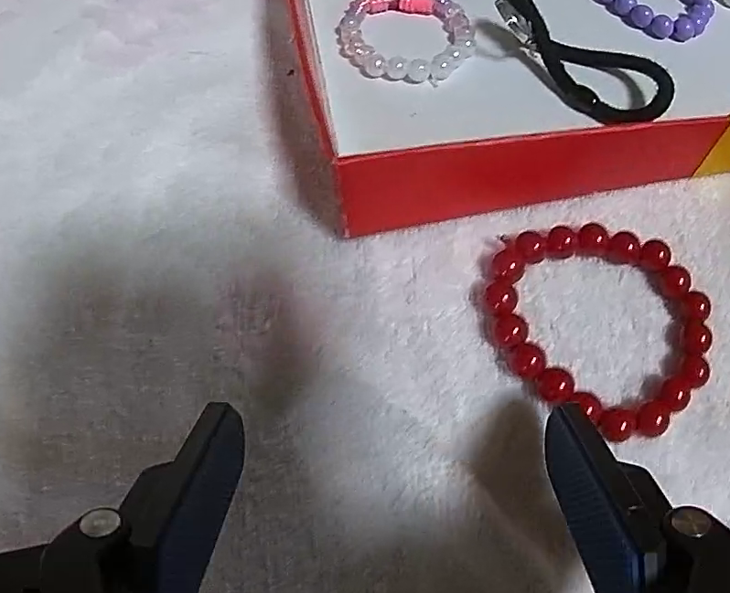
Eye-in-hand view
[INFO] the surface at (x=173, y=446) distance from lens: 0.133 metres
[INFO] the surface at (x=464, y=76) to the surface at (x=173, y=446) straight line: 0.147 metres
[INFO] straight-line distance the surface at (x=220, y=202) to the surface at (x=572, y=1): 0.162 metres
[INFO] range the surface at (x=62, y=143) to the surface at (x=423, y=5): 0.150 metres
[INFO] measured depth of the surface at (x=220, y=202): 0.168 metres
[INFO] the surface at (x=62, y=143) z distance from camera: 0.189 metres
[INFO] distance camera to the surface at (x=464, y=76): 0.179 metres
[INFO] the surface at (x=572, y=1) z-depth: 0.197 metres
